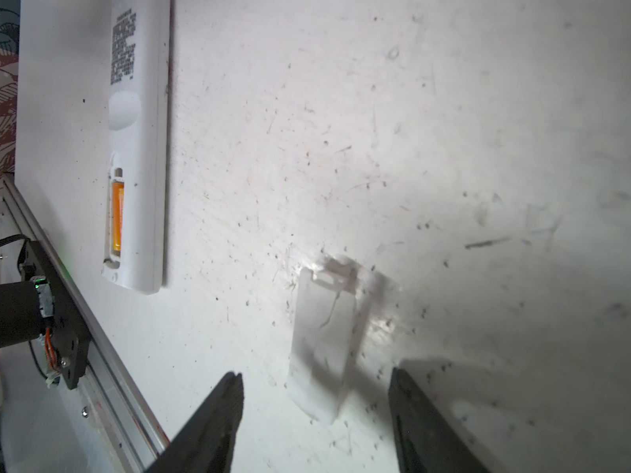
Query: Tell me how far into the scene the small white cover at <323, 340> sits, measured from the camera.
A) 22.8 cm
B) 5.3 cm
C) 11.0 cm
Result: C) 11.0 cm
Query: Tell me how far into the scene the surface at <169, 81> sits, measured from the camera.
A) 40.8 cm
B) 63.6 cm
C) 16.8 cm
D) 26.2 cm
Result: C) 16.8 cm
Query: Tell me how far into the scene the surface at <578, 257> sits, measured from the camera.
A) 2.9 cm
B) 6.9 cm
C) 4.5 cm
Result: B) 6.9 cm
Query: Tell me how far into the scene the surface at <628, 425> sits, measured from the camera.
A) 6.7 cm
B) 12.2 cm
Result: A) 6.7 cm
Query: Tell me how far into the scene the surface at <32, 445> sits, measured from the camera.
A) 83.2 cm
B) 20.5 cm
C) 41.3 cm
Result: C) 41.3 cm
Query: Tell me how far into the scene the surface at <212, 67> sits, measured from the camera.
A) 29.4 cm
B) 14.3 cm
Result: B) 14.3 cm
